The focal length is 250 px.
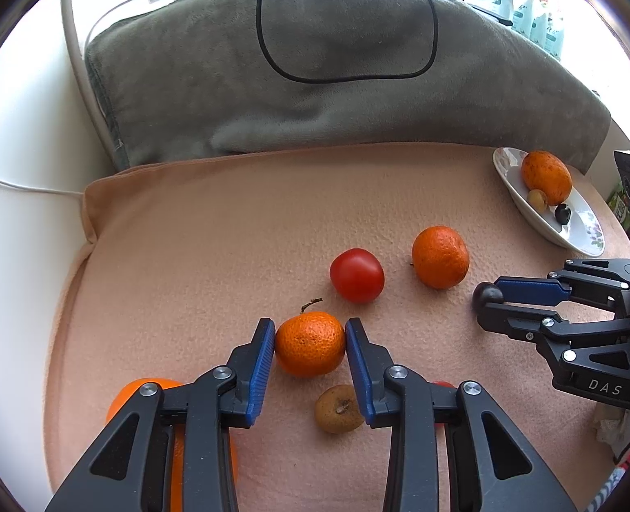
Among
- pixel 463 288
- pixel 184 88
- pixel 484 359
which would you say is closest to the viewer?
pixel 484 359

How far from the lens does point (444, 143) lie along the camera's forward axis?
0.236m

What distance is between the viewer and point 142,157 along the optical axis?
20.6 centimetres

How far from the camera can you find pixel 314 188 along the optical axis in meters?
0.210

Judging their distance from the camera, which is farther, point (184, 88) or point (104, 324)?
point (184, 88)

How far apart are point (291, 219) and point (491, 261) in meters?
0.164

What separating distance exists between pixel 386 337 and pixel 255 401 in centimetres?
8.9

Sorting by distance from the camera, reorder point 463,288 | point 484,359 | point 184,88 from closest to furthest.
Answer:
1. point 484,359
2. point 463,288
3. point 184,88

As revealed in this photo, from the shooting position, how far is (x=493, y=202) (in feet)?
0.665

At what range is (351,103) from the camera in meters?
0.197

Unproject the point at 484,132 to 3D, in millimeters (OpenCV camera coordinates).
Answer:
(198, -145, 217)

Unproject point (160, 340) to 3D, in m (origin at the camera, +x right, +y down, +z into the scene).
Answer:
(-0.100, 0.054, 0.132)

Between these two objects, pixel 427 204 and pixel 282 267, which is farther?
pixel 427 204

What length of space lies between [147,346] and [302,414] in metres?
0.107

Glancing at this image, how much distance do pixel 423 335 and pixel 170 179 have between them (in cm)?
25.6

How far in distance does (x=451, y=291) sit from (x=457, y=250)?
3.2 centimetres

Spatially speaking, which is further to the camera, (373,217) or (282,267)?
(373,217)

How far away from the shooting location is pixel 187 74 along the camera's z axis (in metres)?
0.162

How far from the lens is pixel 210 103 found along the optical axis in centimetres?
19.4

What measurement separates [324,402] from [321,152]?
21.7 centimetres

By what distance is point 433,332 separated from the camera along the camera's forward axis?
13.5 cm

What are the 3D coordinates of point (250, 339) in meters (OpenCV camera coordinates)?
(-0.037, 0.048, 0.136)

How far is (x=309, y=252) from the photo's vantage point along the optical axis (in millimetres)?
172
